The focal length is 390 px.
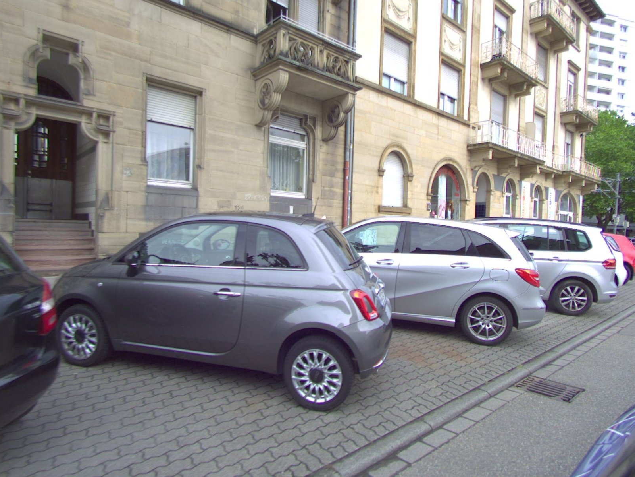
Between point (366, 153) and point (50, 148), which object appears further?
point (366, 153)

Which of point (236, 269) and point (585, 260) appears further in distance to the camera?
point (585, 260)

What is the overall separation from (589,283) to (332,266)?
6.31 m

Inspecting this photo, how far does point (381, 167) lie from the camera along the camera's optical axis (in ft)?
42.1

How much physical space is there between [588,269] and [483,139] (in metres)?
10.3

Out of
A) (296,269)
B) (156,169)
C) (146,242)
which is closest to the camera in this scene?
(296,269)

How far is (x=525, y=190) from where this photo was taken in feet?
67.8

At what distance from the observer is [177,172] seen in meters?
9.09

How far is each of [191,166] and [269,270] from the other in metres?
6.42

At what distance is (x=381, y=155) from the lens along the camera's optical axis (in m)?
12.9

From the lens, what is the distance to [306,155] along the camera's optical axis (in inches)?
438

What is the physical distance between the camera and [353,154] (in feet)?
39.6

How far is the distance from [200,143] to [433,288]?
6.12 meters

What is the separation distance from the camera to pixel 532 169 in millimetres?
19990

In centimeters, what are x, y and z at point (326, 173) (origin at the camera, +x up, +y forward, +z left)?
(181, 1132, -26)

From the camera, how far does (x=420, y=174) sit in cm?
1442

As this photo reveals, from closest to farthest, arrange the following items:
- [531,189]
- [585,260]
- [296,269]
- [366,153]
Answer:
[296,269] < [585,260] < [366,153] < [531,189]

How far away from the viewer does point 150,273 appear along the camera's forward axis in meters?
3.46

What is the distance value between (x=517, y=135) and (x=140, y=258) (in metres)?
18.1

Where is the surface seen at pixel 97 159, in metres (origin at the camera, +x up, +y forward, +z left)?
(1.46, 7.47, 4.28)

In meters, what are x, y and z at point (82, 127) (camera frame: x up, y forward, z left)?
(2.02, 7.24, 4.43)

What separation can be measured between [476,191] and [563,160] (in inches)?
319

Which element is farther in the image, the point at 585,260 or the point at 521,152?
the point at 521,152
